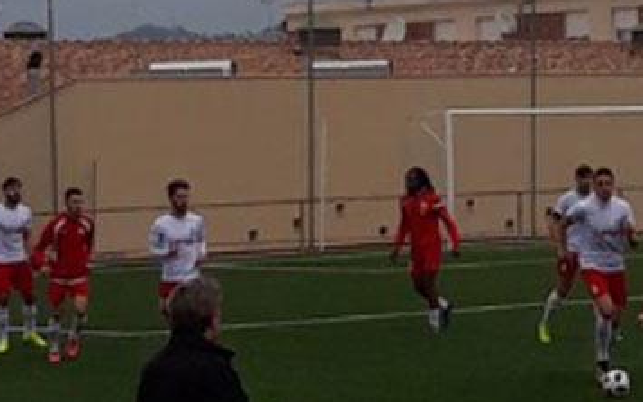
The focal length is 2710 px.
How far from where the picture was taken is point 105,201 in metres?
54.6

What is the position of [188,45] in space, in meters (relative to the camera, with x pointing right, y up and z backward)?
(-3.71, 4.31, -75.48)

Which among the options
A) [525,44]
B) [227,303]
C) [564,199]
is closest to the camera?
[564,199]

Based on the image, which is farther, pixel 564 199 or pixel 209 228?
pixel 209 228

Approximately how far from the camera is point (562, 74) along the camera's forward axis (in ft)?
200

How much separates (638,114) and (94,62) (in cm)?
1625

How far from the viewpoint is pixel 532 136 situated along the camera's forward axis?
58.6 metres

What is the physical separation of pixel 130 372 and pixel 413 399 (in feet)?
15.5

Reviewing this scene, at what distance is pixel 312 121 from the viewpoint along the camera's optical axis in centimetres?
5633

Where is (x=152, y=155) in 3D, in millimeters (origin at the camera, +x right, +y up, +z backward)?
(-3480, 926, -55747)

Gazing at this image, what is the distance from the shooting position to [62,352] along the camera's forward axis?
30.3 metres

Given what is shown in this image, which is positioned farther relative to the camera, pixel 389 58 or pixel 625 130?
pixel 389 58

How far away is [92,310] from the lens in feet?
124

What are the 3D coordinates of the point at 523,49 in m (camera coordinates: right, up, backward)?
(5.67, 4.25, -76.08)

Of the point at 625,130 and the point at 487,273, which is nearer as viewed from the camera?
the point at 487,273

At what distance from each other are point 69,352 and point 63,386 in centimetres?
356

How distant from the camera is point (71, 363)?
1145 inches

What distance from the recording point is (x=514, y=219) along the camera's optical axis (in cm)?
5829

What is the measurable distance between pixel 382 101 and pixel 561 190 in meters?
4.38

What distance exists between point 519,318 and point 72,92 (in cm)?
2175

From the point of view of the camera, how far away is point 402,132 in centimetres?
5947

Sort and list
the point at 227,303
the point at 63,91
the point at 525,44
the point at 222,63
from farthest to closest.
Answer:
the point at 525,44 > the point at 222,63 > the point at 63,91 > the point at 227,303

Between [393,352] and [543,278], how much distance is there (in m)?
13.5
